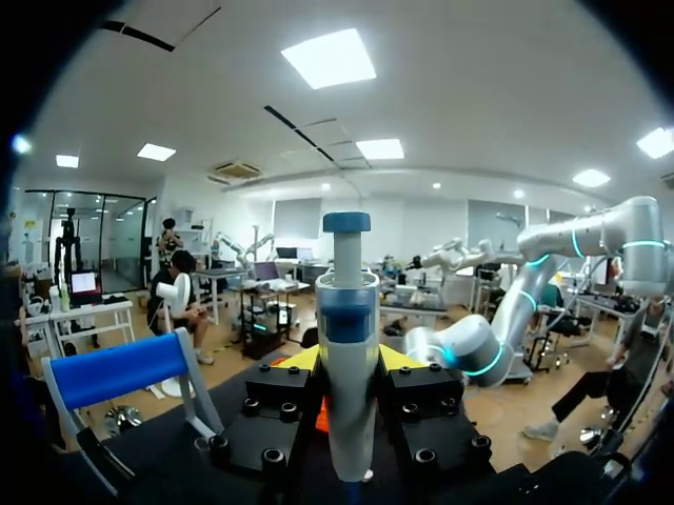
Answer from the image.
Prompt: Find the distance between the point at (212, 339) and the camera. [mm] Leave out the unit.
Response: 2283

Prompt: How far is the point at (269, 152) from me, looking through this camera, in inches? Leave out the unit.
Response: 116.5

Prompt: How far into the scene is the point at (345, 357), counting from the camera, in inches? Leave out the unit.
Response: 3.3

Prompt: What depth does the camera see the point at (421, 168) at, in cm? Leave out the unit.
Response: 332.2

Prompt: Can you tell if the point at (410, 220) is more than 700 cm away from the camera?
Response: Nope.

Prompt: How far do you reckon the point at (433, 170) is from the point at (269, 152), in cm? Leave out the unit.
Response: 262.6

